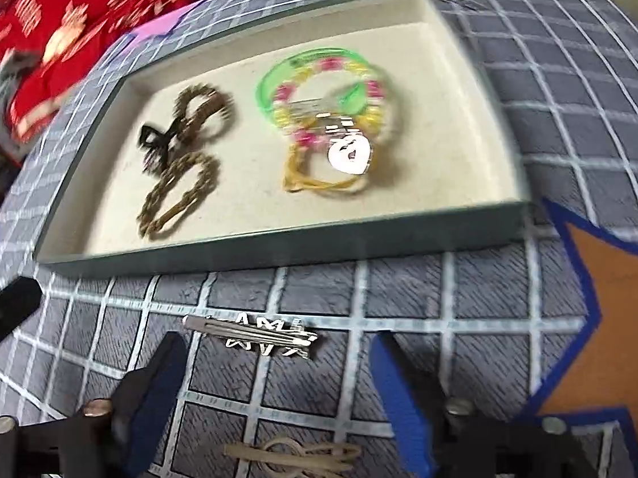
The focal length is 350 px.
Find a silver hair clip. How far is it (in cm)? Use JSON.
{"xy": [250, 338], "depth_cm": 15.6}
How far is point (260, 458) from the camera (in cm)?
12.8
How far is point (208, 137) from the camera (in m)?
0.236
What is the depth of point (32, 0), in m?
1.238
